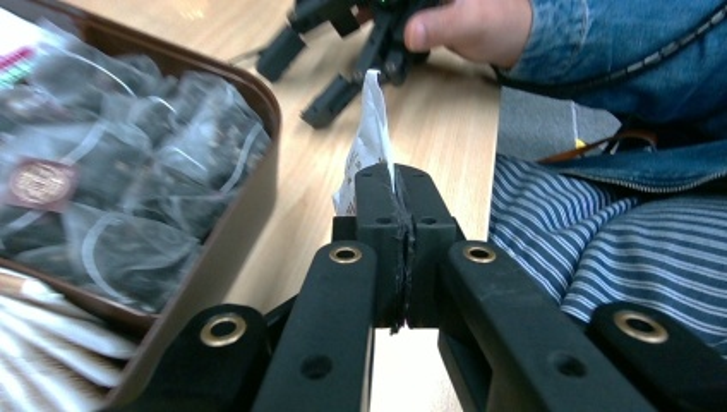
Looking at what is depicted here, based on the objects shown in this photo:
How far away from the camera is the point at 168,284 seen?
0.453 ft

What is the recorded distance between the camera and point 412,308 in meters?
0.088

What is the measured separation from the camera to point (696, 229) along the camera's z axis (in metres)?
0.243

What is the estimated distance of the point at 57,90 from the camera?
176mm

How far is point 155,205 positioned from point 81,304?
0.044m

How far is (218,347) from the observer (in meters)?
0.057

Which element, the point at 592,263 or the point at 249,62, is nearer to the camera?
the point at 592,263

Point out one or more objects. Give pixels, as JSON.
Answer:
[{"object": "packet", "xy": [369, 136]}]

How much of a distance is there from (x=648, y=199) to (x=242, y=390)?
36.9 centimetres

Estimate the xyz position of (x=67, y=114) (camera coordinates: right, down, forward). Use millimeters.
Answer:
(-134, -42, 167)

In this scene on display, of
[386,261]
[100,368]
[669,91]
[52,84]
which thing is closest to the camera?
[386,261]

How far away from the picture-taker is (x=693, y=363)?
0.052m

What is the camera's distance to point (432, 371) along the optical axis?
19.2cm

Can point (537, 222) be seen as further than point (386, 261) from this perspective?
Yes

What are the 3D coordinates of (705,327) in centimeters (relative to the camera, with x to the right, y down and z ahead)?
(18.9, 6.7, 20.4)

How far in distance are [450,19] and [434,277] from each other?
0.704 feet

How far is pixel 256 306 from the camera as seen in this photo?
193mm

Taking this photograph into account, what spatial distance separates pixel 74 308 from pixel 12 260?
0.097 feet
